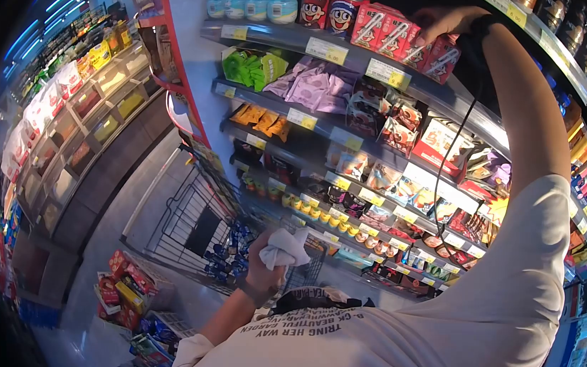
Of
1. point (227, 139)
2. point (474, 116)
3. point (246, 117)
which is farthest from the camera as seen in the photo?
point (227, 139)

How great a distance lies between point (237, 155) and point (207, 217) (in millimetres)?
334

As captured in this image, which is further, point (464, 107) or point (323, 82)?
point (323, 82)

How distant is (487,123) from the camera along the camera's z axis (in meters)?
0.288

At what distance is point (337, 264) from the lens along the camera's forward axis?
138.3 cm

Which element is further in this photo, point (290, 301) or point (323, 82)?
point (323, 82)

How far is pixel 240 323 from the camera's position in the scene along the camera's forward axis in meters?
0.366

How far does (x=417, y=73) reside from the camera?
1.062 feet

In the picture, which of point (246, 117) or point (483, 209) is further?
point (246, 117)

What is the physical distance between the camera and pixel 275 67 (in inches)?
22.76

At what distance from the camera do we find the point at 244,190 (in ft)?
4.033

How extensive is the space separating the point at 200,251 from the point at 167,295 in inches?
26.40

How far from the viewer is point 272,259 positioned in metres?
0.391

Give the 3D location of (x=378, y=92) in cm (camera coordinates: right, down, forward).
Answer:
(23.3, -25.9, 54.6)

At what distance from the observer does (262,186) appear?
3.644 feet

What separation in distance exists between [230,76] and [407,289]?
154.4 cm

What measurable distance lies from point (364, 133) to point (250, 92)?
35.3cm

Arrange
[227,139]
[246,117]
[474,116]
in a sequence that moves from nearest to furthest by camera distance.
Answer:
[474,116] → [246,117] → [227,139]

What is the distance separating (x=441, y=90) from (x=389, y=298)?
151.6cm

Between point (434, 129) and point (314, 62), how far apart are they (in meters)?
0.375

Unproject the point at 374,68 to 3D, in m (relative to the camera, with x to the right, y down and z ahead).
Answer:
(0.148, -0.219, 0.351)

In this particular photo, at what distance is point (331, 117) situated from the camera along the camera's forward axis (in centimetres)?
55.0

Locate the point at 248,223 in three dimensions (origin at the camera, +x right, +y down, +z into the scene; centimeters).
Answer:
(-26.2, 23.0, 122.8)
